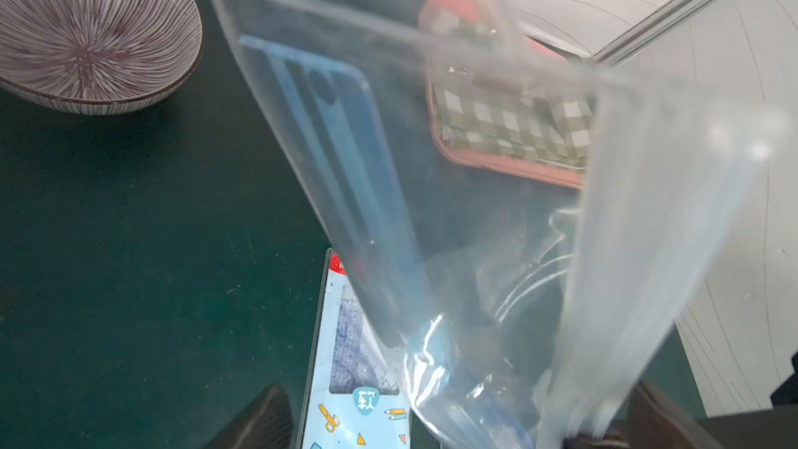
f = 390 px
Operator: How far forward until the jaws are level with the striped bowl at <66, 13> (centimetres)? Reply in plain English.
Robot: The striped bowl at <66, 13> lies ahead of the gripper tips, along the gripper axis, by 19.5 cm.
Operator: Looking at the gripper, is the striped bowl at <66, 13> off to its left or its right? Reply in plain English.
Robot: To line up with the striped bowl at <66, 13>, the gripper must shift left.
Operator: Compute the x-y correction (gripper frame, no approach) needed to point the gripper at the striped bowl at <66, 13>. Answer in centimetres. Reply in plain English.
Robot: Aligning the claw with the striped bowl at <66, 13> in gripper coordinates takes 23.5 cm to the left and 7.0 cm up.
